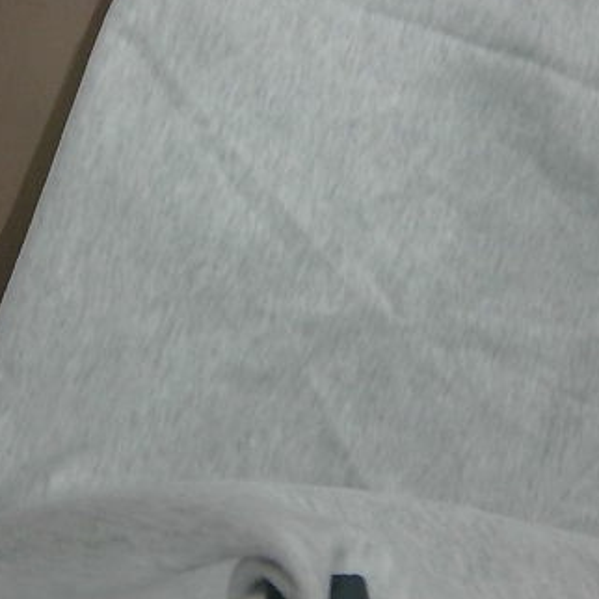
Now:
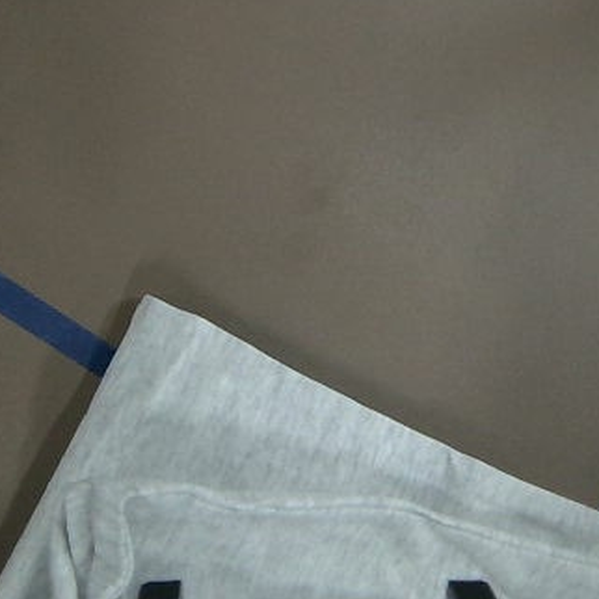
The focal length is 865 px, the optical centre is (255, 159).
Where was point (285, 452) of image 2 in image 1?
out of view
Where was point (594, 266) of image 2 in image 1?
out of view
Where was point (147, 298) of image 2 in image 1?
out of view
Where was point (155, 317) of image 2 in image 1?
out of view
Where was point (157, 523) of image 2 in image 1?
out of view
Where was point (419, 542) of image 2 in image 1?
out of view
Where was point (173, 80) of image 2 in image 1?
out of view
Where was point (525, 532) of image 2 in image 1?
out of view
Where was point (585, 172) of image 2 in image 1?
out of view
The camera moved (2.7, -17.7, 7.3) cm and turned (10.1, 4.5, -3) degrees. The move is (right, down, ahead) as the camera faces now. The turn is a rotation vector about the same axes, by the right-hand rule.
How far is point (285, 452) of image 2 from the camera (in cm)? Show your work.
In image 1: out of view, so can't triangulate
Depth: about 28.7 cm
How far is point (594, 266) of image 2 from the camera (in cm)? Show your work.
In image 1: out of view, so can't triangulate
Depth: about 36.6 cm
